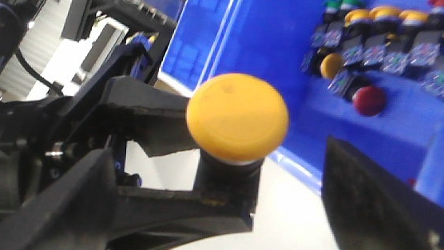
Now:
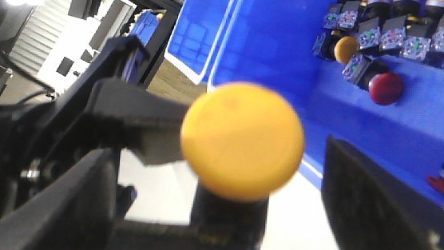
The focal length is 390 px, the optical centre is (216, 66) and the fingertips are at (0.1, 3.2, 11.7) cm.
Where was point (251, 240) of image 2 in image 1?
[245, 206]
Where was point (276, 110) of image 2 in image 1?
[265, 93]
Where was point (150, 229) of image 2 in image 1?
[160, 194]
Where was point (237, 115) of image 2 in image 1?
[233, 97]
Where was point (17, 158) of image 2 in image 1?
[42, 140]
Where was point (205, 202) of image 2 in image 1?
[206, 174]
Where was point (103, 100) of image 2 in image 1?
[115, 93]
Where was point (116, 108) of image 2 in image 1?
[127, 100]
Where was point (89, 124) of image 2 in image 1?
[103, 114]
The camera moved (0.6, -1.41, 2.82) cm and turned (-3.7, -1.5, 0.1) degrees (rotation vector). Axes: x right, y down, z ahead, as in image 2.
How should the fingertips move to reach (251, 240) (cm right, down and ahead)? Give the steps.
Same point in image 1: (245, 206)
Lens distortion: small
Corrected for the turn = (245, 206) rotated by (3.7, 1.5, -0.1) degrees = (255, 178)
Parallax in y = 178 - 240 = -62 px
Pixels from centre = 178 - 66 = 112 px
Depth = (focal length * move down - pixels from centre * move ahead) / parallax = (390 * (-1.41) - 112 * 2.82) / (-62) = (-549.9 - 315.84) / (-62) = -865.74 / (-62) = 14.0 cm
Right of the camera = (x - centre x) * depth / focal length = (251 - 216) * 14.0 / 390 = 1.3 cm
Down from the camera = (y - centre y) * depth / focal length = (240 - 66) * 14.0 / 390 = 6.2 cm
From the fingertips = (right, down, depth) - fingertips = (1.3, 6.2, 14.0) - (0.1, 3.2, 11.7) = (1.2, 3.0, 2.3) cm
Between the fingers? no
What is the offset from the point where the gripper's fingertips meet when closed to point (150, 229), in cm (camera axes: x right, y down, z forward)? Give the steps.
Same point in image 1: (160, 194)
Lens distortion: small
Corrected for the turn = (160, 194) rotated by (3.7, 1.5, -0.1) degrees = (172, 166)
Parallax in y = 166 - 229 = -63 px
Pixels from centre = 166 - 66 = 100 px
Depth = (focal length * move down - pixels from centre * move ahead) / parallax = (390 * (-1.41) - 100 * 2.82) / (-63) = (-549.9 - 282) / (-63) = -831.9 / (-63) = 13.2 cm
Right of the camera = (x - centre x) * depth / focal length = (150 - 216) * 13.2 / 390 = -2.2 cm
Down from the camera = (y - centre y) * depth / focal length = (229 - 66) * 13.2 / 390 = 5.5 cm
From the fingertips = (right, down, depth) - fingertips = (-2.2, 5.5, 13.2) - (0.1, 3.2, 11.7) = (-2.3, 2.3, 1.5) cm
Between the fingers? no
